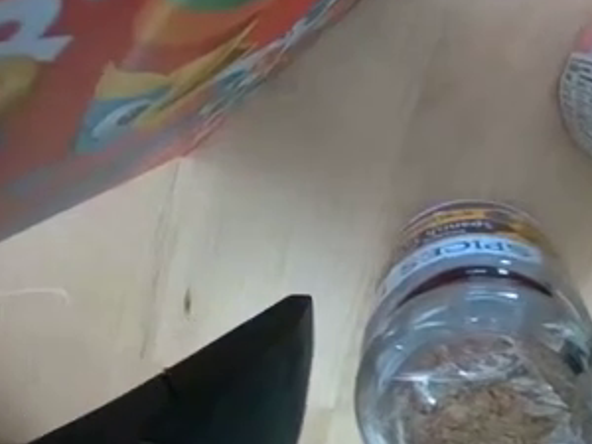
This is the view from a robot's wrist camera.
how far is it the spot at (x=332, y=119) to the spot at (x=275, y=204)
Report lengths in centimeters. Around 2 centimeters
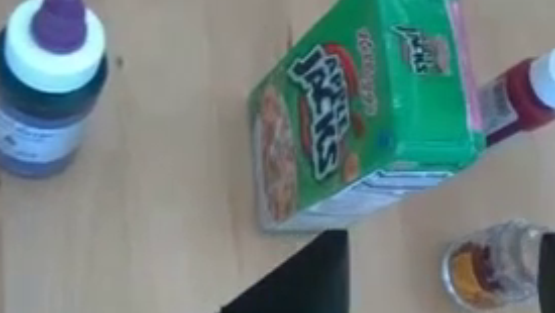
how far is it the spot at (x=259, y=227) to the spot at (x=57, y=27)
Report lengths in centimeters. Around 15 centimeters
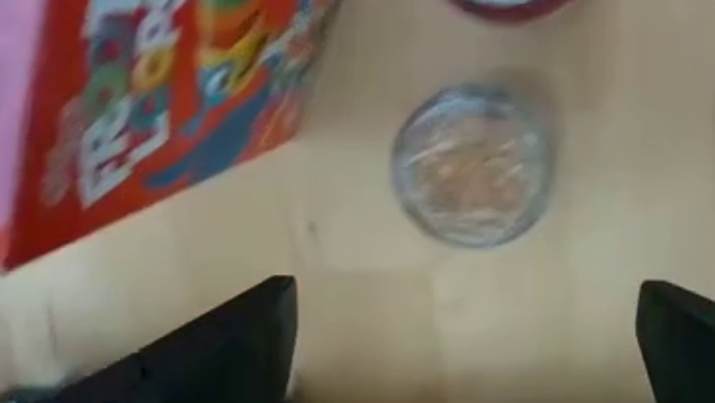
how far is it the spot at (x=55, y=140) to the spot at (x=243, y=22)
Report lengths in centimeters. Around 6 centimeters
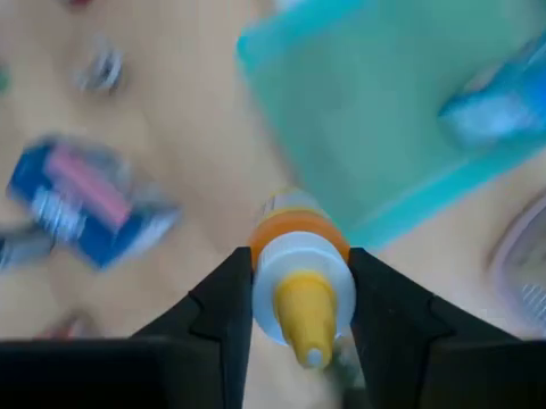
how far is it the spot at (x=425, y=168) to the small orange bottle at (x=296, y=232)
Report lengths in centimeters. Around 28 centimeters
